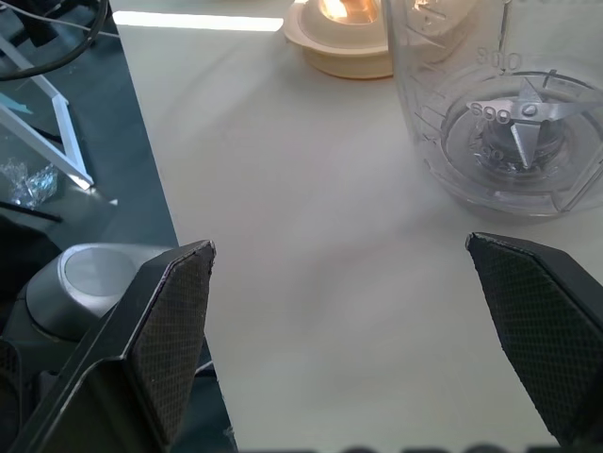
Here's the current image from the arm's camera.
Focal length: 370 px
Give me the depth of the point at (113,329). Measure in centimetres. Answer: ~6.0 centimetres
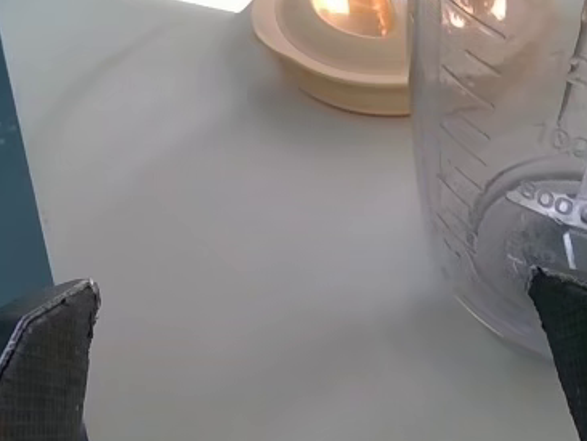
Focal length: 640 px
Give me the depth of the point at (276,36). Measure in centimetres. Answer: ~30.0 centimetres
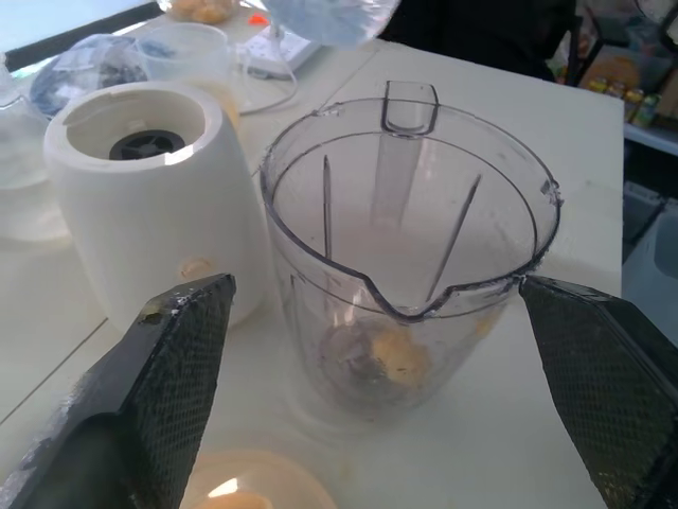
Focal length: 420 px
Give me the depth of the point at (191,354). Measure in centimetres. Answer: ~7.4 centimetres
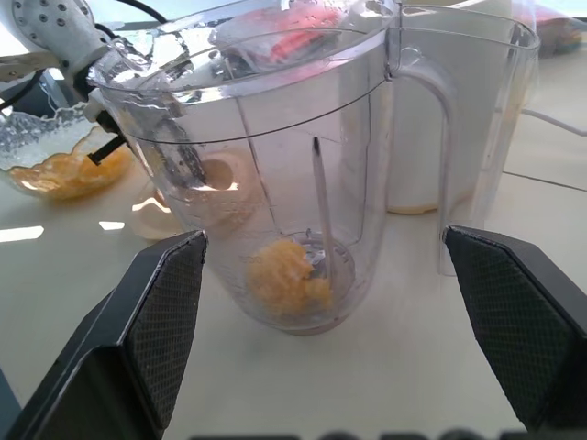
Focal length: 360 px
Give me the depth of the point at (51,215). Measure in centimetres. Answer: ~41.0 centimetres
